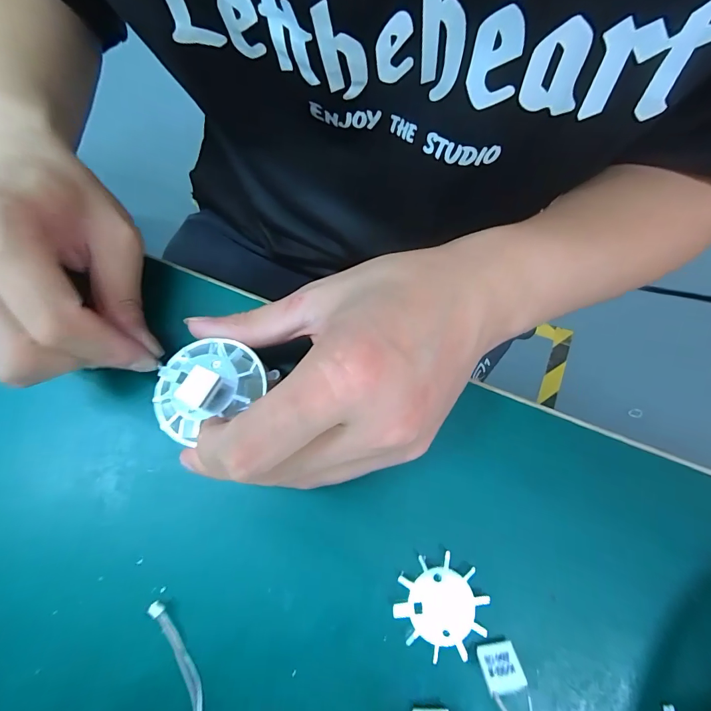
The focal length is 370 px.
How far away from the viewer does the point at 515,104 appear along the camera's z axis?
7.28 inches

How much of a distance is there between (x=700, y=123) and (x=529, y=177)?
0.08 m

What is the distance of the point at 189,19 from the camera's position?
20.7cm

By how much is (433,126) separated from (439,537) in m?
0.23

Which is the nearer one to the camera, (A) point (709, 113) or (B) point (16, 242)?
(B) point (16, 242)

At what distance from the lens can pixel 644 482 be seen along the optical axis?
19.1 centimetres

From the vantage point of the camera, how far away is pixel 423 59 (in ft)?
0.63

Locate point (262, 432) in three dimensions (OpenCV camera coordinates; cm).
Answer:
(-2.9, 2.4, 11.7)

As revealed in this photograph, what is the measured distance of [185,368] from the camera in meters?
0.16

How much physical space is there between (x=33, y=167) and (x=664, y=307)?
490 mm

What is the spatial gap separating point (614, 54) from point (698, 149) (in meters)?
0.07

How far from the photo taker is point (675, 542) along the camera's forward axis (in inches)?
6.93

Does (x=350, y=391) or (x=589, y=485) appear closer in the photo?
(x=350, y=391)

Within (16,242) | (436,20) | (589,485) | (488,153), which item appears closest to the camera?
(16,242)

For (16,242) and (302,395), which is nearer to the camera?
(302,395)

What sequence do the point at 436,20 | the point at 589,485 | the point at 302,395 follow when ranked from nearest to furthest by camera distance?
the point at 302,395
the point at 436,20
the point at 589,485

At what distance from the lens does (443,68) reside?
0.626 feet

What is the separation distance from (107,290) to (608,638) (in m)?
0.28

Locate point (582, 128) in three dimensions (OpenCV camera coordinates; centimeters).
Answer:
(11.7, -11.7, 19.1)

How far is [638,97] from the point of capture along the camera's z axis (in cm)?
17.3

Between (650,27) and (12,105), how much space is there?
11.76 inches

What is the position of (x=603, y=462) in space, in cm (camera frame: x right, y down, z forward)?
(13.0, 5.6, 19.5)

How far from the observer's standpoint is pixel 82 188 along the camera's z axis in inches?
6.99
